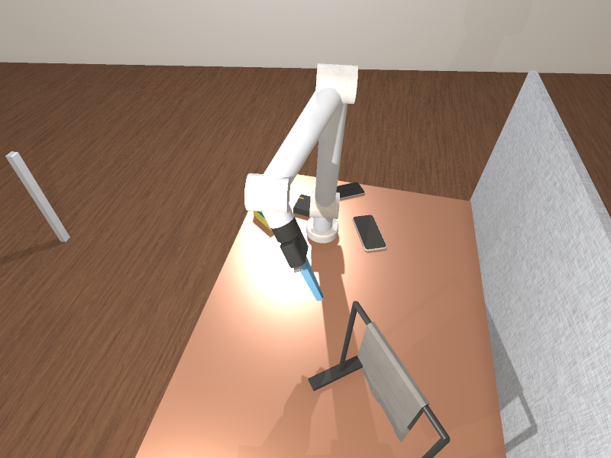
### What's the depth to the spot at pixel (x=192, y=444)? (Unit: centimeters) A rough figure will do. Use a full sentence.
The depth at the spot at pixel (x=192, y=444) is 81 cm.

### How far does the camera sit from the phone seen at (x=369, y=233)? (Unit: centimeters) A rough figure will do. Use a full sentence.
Along the camera's viewing axis, the phone seen at (x=369, y=233) is 125 cm out.

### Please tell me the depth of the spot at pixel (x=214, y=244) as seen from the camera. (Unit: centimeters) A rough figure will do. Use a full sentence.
Judging by eye, the spot at pixel (x=214, y=244) is 223 cm from the camera.

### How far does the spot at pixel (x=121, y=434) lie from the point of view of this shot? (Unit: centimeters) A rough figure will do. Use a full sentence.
From the viewpoint of this photo, the spot at pixel (x=121, y=434) is 152 cm away.

